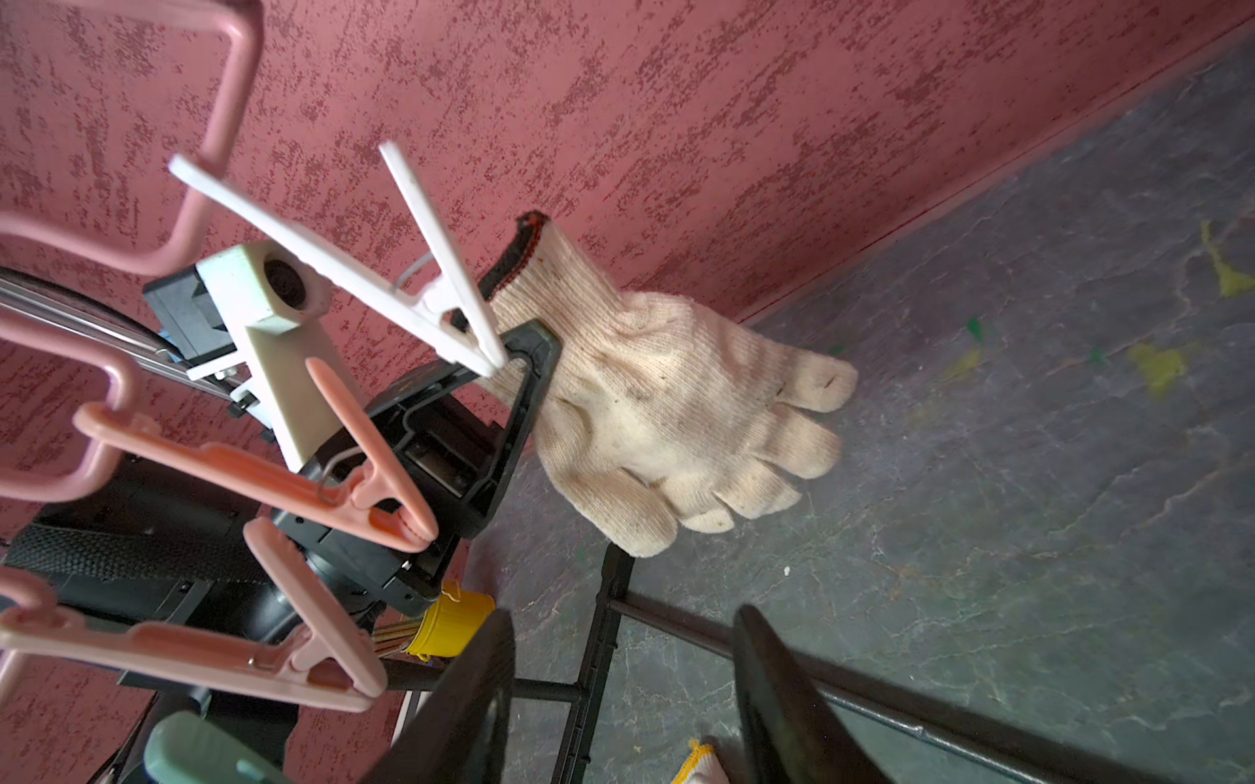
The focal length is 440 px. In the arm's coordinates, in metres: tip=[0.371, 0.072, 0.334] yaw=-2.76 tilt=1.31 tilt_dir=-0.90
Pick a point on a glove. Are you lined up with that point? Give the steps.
Glove: at (669, 431)
Going straight down, the gripper lands at: (1013, 741)
Gap right in the image ≈ -0.025 m
Gap up in the image ≈ 0.089 m
Image right, in the arm's axes = (cos(yaw), sin(yaw)) = (cos(-2.76), sin(-2.76)) = (-0.928, -0.372)
Image up, in the arm's axes = (-sin(yaw), cos(yaw)) = (0.372, -0.928)
Move = gap right * image right + gap up * image up = -0.025 * (-0.928, -0.372) + 0.089 * (0.372, -0.928) = (0.056, -0.073) m
New position = tip + move = (0.371, 0.072) + (0.056, -0.073) = (0.427, -0.001) m
Length of the move = sqrt(0.056^2 + (-0.073)^2) = 0.092 m
Lined up (within 0.02 m)? 0.092 >= 0.02, so no
